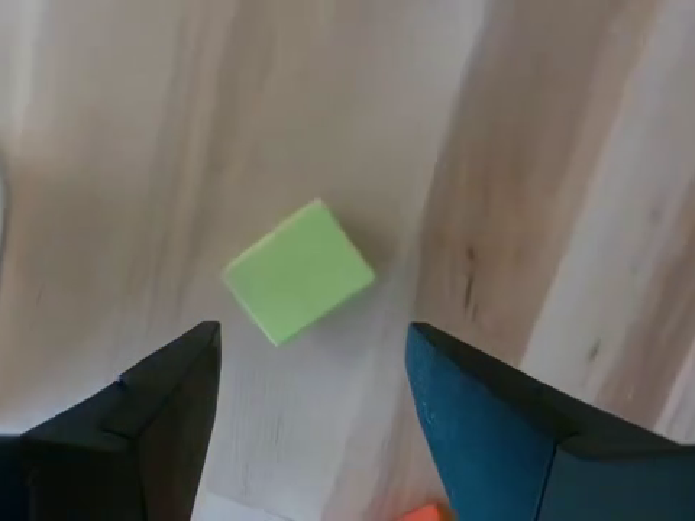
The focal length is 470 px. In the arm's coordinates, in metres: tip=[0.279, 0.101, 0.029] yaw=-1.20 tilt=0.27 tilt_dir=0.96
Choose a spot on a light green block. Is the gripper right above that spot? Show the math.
Light green block: pixel (301, 269)
Where the gripper would land: (328, 318)
Gap right in the image ≈ -0.008 m
Gap up in the image ≈ 0.015 m
Image right, in the arm's axes = (cos(yaw), sin(yaw)) = (cos(-1.20), sin(-1.20)) = (0.362, -0.932)
Image up, in the arm's axes = (-sin(yaw), cos(yaw)) = (0.932, 0.362)
Move = gap right · image right + gap up · image up = -0.008 · (0.362, -0.932) + 0.015 · (0.932, 0.362) = (0.011, 0.013) m
Target = tip + move = (0.279, 0.101) + (0.011, 0.013) = (0.290, 0.114) m
Distance to move = √(0.011² + 0.013²) = 0.017 m
Lined up (within 0.02 m)? 0.017 < 0.02, so yes
